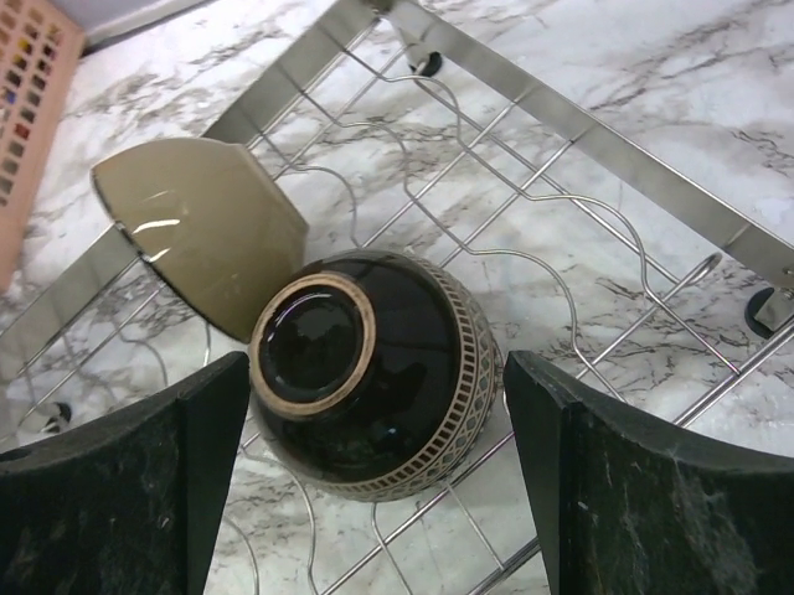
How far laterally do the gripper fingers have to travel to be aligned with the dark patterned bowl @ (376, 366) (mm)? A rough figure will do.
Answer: 1mm to the left
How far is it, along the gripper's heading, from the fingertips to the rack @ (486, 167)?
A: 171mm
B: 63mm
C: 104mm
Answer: A
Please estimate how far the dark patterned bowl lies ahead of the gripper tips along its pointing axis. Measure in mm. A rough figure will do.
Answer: 9mm
